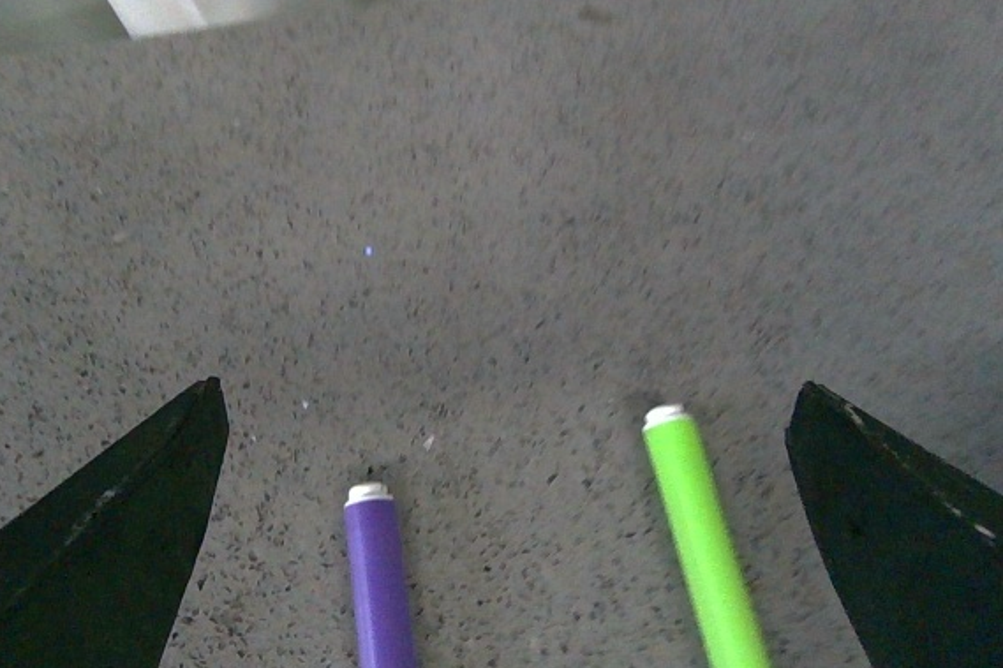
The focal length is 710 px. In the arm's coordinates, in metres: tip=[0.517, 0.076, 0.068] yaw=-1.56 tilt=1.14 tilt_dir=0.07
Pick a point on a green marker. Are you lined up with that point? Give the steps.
Green marker: pixel (727, 623)
Spot straight below the gripper: (514, 585)
Error right in the image ≈ 0.057 m
Error up in the image ≈ -0.013 m
Image right, in the arm's axes = (cos(yaw), sin(yaw)) = (cos(-1.56), sin(-1.56)) = (0.011, -1.000)
Image up, in the arm's axes = (-sin(yaw), cos(yaw)) = (1.000, 0.011)
Move = error right × image right + error up × image up = 0.057 × (0.011, -1.000) + (-0.013) × (1.000, 0.011) = (-0.012, -0.057) m
Target = tip + move = (0.517, 0.076) + (-0.012, -0.057) = (0.505, 0.019) m
Distance to move = √((-0.012)² + (-0.057)²) = 0.058 m
Lined up (within 0.02 m)? 0.058 ≥ 0.02, so no
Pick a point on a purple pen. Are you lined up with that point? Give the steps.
Purple pen: pixel (386, 647)
Spot straight below the gripper: (514, 585)
Error right in the image ≈ -0.036 m
Error up in the image ≈ -0.018 m
Image right, in the arm's axes = (cos(yaw), sin(yaw)) = (cos(-1.56), sin(-1.56)) = (0.011, -1.000)
Image up, in the arm's axes = (-sin(yaw), cos(yaw)) = (1.000, 0.011)
Move = error right × image right + error up × image up = -0.036 × (0.011, -1.000) + (-0.018) × (1.000, 0.011) = (-0.018, 0.036) m
Target = tip + move = (0.517, 0.076) + (-0.018, 0.036) = (0.499, 0.112) m
Distance to move = √((-0.018)² + 0.036²) = 0.040 m
Lined up (within 0.02 m)? 0.040 ≥ 0.02, so no
